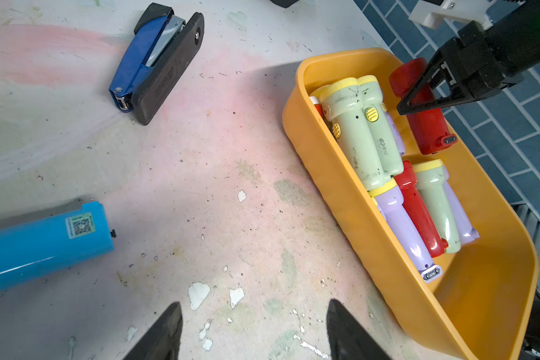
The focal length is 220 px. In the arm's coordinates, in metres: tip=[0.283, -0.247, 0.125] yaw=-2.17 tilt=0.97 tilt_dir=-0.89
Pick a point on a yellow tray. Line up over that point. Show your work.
Yellow tray: pixel (464, 315)
Spot straight below the gripper: (206, 296)
Offset right in the image ~ 0.310 m
Offset up in the image ~ -0.025 m
Image right, in the arm's axes = (cos(yaw), sin(yaw)) = (cos(-2.17), sin(-2.17)) = (-0.564, -0.826)
Image up, in the arm's axes = (-sin(yaw), cos(yaw)) = (0.826, -0.564)
Move = offset right * image right + offset up * image up = 0.310 * (-0.564, -0.826) + (-0.025) * (0.826, -0.564) = (-0.195, -0.242) m
Target = tip + move = (0.283, -0.247) + (-0.195, -0.242) = (0.088, -0.489) m
Length of the move = sqrt((-0.195)**2 + (-0.242)**2) = 0.311 m
Already lined up (within 0.02 m)? 0.311 >= 0.02, so no
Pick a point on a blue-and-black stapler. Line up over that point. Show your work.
Blue-and-black stapler: pixel (163, 47)
Spot straight below the gripper: (206, 296)
Offset right in the image ~ -0.073 m
Offset up in the image ~ 0.232 m
Image right, in the arm's axes = (cos(yaw), sin(yaw)) = (cos(-2.17), sin(-2.17)) = (-0.564, -0.826)
Image up, in the arm's axes = (-sin(yaw), cos(yaw)) = (0.826, -0.564)
Move = offset right * image right + offset up * image up = -0.073 * (-0.564, -0.826) + 0.232 * (0.826, -0.564) = (0.233, -0.071) m
Target = tip + move = (0.283, -0.247) + (0.233, -0.071) = (0.516, -0.318) m
Length of the move = sqrt(0.233**2 + (-0.071)**2) = 0.244 m
Already lined up (within 0.02 m)? 0.244 >= 0.02, so no
